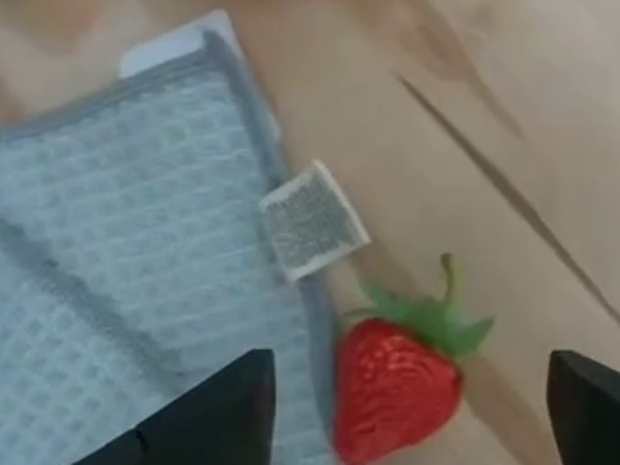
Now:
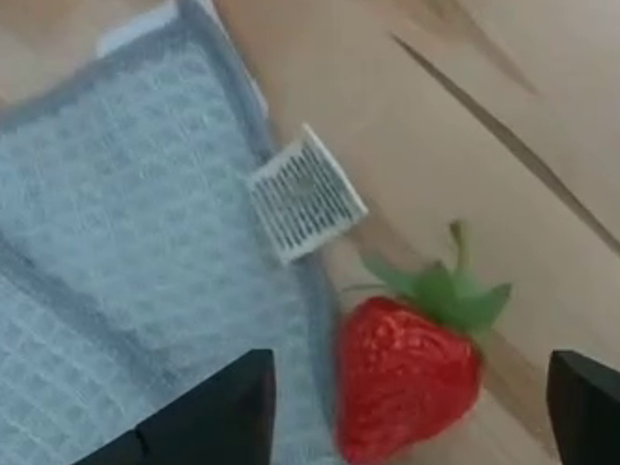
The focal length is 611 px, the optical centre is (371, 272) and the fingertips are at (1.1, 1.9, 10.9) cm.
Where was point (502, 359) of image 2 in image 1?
[480, 378]
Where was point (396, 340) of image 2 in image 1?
[391, 362]
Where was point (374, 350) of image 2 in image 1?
[370, 368]
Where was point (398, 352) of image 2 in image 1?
[392, 372]
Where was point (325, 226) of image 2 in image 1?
[330, 249]
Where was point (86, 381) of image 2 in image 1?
[103, 376]
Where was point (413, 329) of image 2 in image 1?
[406, 353]
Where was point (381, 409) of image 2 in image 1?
[374, 419]
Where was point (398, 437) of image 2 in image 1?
[388, 444]
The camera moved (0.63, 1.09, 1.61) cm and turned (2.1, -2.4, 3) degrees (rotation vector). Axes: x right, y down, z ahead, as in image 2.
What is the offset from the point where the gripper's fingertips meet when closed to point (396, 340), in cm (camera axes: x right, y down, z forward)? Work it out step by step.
Same point in image 1: (391, 362)
Lens distortion: small
Without the rotation = (391, 362) rotated by (-2.1, 2.4, -3) degrees = (422, 383)
Disparity in y = 383 - 340 = 43 px
Pixels from centre = 383 - 272 = 111 px
Depth = (focal length × move down - pixels from centre × move ahead) / disparity = (611 × 1.09 - 111 × 1.61) / 43 = (665.99 - 178.71) / 43 = 487.28 / 43 = 11.3 cm
Right of the camera = (x - centre x) × depth / focal length = (396 - 371) × 11.3 / 611 = 0.5 cm
Down from the camera = (y - centre y) × depth / focal length = (340 - 272) × 11.3 / 611 = 1.3 cm
Offset = (right, down, depth) - fingertips = (0.5, 1.3, 11.3) - (1.1, 1.9, 10.9) = (-0.6, -0.6, 0.4) cm
Between the fingers? maybe
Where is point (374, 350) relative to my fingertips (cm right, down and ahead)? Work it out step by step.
Same point in image 1: (370, 368)
Lens distortion: small
Without the rotation = (370, 368) rotated by (-2.1, 2.4, -3) degrees = (401, 390)
Disparity in y = 390 - 350 = 40 px
Pixels from centre = 390 - 272 = 118 px
Depth = (focal length × move down - pixels from centre × move ahead) / disparity = (611 × 1.09 - 118 × 1.61) / 40 = (665.99 - 189.98) / 40 = 476.01 / 40 = 11.9 cm
Right of the camera = (x - centre x) × depth / focal length = (374 - 371) × 11.9 / 611 = 0.1 cm
Down from the camera = (y - centre y) × depth / focal length = (350 - 272) × 11.9 / 611 = 1.5 cm
Offset = (right, down, depth) - fingertips = (0.1, 1.5, 11.9) - (1.1, 1.9, 10.9) = (-1.0, -0.4, 1.0) cm
Between the fingers? maybe
